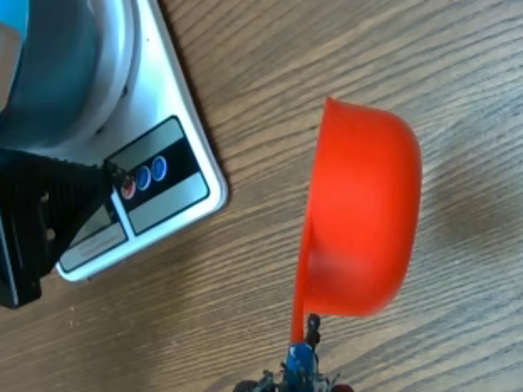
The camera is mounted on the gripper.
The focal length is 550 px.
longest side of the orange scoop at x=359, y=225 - 0.056 m.
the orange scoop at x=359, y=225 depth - 0.136 m.
